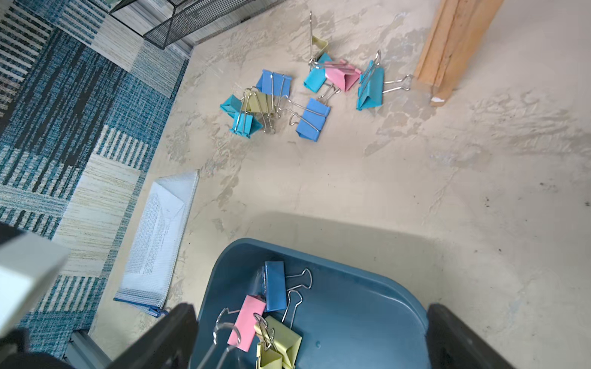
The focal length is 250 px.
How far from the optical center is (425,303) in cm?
22.9

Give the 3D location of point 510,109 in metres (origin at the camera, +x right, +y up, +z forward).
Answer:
(0.209, 0.069, 0.232)

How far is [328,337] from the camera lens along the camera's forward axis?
0.27 metres

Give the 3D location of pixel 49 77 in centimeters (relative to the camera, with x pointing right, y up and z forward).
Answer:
(-51.6, 21.1, 55.7)

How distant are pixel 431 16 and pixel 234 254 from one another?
37.8cm

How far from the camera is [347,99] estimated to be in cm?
35.4

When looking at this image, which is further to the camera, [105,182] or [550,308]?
[105,182]

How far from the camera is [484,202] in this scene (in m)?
0.22

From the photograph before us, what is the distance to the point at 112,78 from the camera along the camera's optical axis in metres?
0.64

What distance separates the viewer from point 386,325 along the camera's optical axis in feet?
0.79

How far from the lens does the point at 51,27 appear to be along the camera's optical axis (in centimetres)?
55.5

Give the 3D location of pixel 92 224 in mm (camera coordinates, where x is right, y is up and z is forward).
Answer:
(-476, -87, 627)

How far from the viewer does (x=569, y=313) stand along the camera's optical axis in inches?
6.88

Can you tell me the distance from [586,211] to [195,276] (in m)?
0.47

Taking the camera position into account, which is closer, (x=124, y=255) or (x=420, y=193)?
(x=420, y=193)

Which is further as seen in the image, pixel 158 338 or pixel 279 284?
pixel 279 284

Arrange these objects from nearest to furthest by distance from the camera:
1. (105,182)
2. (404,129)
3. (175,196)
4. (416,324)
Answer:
(416,324), (404,129), (175,196), (105,182)

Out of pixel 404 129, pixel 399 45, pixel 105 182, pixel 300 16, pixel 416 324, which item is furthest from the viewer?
pixel 105 182

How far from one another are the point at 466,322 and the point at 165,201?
1.769 ft

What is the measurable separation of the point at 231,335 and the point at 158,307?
21.1 cm

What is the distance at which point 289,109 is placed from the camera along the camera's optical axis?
1.371 feet

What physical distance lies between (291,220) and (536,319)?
25.3 centimetres

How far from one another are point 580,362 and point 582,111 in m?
0.18
